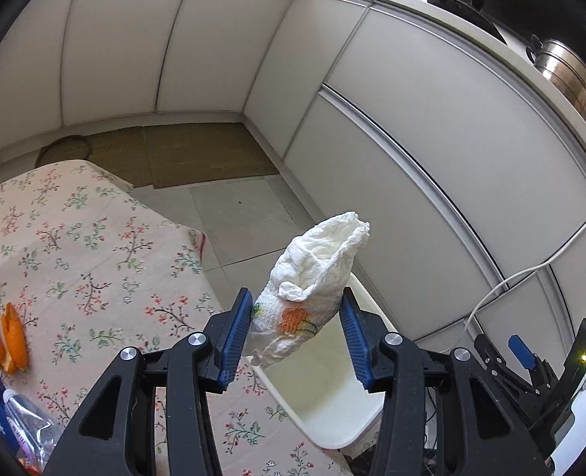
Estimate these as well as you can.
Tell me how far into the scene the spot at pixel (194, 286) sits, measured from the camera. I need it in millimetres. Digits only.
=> 269
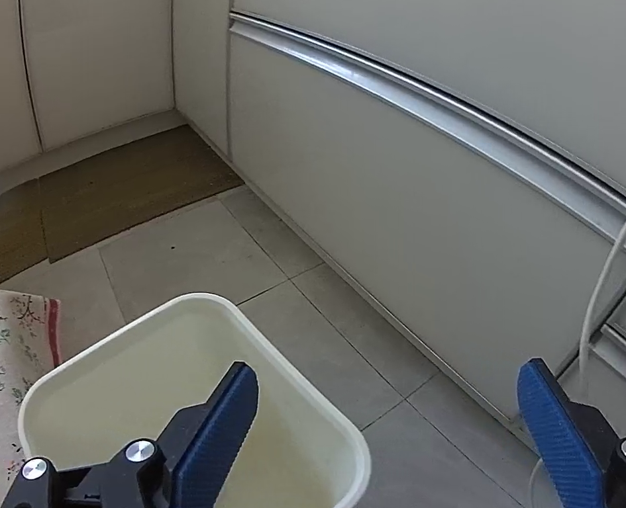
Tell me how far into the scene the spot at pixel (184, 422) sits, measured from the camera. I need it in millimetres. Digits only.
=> 86
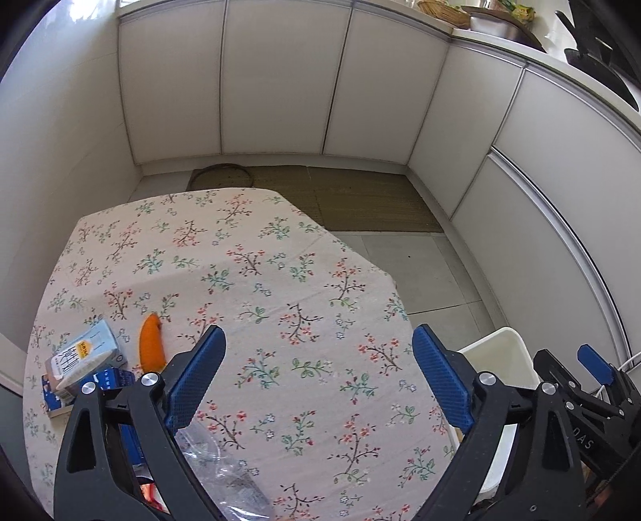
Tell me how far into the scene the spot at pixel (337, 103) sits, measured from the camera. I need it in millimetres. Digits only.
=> 769
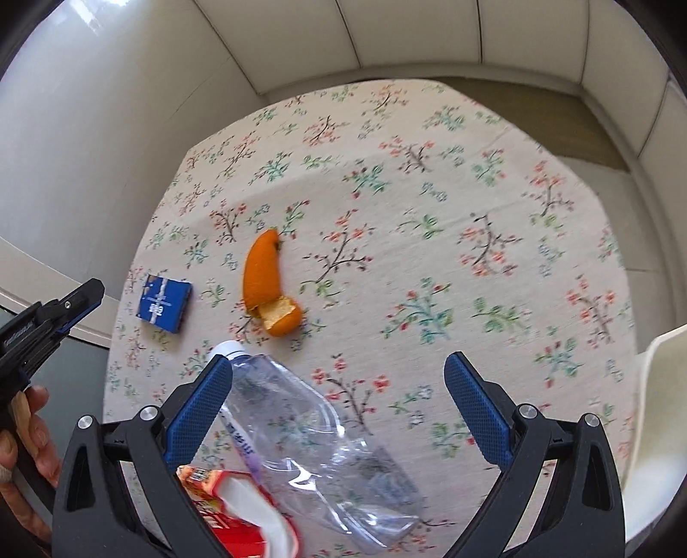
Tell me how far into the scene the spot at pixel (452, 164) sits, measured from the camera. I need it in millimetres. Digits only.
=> 209
